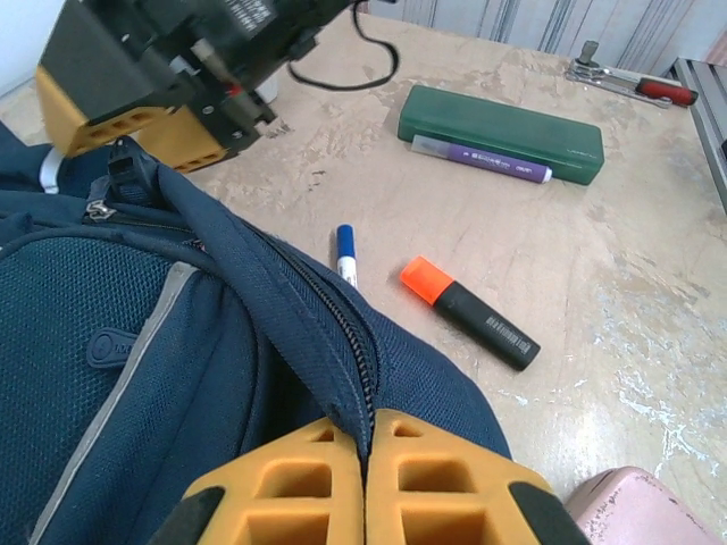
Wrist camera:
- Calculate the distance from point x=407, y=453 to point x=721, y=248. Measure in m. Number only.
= 0.441
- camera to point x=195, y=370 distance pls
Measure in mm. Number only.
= 132
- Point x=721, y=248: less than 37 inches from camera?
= yes
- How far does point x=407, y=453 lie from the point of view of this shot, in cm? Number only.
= 7.2
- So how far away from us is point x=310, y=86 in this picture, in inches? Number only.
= 19.6
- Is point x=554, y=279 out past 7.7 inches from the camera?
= yes
